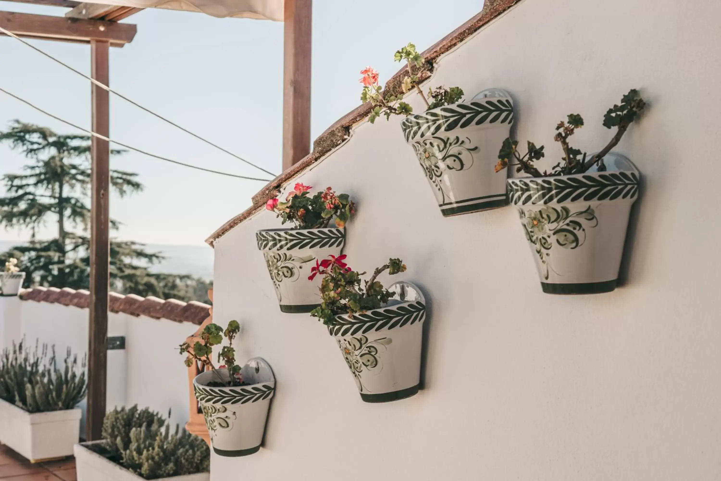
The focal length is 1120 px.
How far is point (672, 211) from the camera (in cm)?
171.4
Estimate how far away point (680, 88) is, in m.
1.707
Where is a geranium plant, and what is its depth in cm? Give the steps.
Location: (569, 152)
Edge pixels: (497, 171), (645, 104)
Apparent size = √((645 − 497)² + (171 − 104)²) = 162 px
Real size ≈ 25.7 cm
Depth = focal length × real size ÷ apparent size = 1120 × 25.7 ÷ 162 = 177.7 cm
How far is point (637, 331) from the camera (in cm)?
176.3
